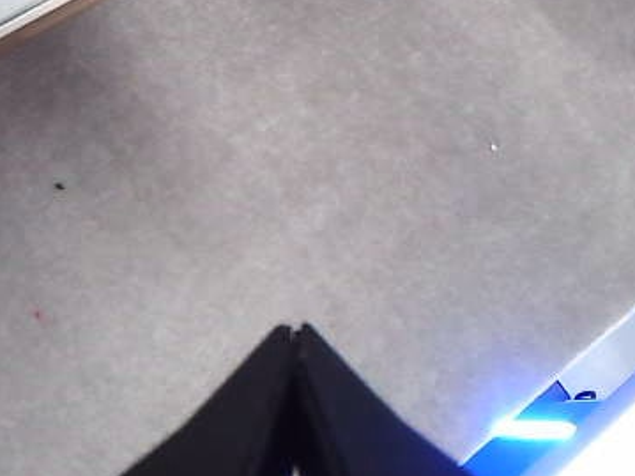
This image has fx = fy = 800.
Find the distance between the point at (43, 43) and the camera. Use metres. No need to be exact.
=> Roughly 0.32 metres from the viewpoint.
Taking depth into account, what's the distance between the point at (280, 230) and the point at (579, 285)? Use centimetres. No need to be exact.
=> Somewhere around 13 centimetres.
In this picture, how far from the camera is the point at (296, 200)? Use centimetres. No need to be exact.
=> About 33 centimetres from the camera.
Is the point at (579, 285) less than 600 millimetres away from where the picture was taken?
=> Yep
